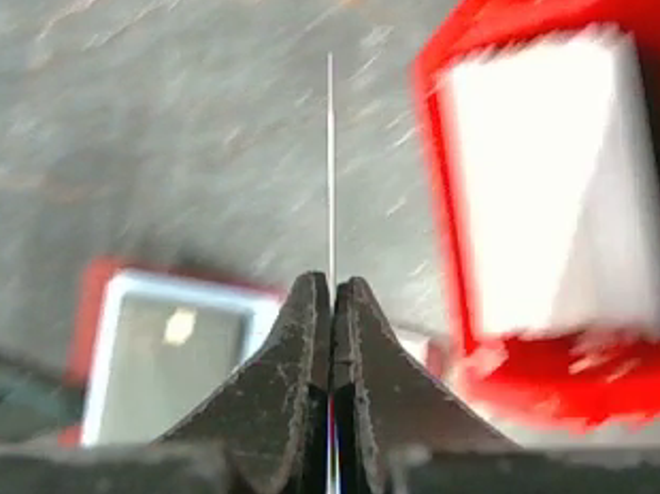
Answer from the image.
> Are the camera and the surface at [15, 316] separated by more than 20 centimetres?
Yes
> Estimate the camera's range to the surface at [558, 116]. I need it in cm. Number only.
23.9
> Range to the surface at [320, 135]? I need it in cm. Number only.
34.5
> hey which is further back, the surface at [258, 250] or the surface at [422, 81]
surface at [258, 250]
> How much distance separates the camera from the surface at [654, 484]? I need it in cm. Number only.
3.4
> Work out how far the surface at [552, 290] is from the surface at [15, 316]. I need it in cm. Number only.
29.9
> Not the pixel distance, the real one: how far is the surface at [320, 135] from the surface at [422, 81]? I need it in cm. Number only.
8.5
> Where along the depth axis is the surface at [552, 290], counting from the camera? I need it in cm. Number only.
24.2
